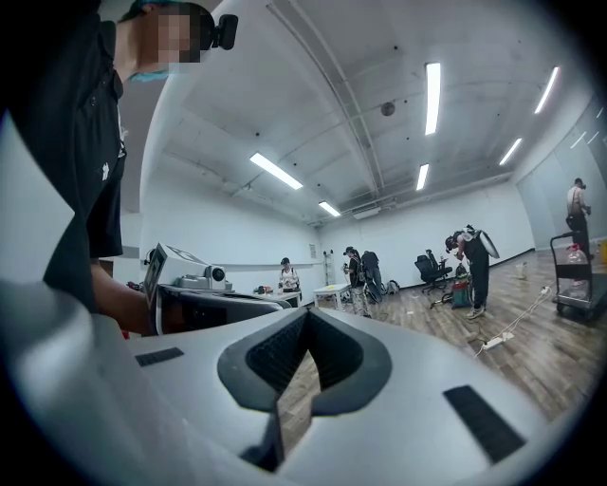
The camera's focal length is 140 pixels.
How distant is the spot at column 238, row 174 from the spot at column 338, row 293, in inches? 128
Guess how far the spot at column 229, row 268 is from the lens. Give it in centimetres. 276
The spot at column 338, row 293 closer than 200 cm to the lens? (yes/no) No
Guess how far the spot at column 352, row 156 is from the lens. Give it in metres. 2.97
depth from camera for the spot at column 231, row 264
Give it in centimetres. 278
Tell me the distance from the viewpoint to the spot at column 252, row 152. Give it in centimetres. 242
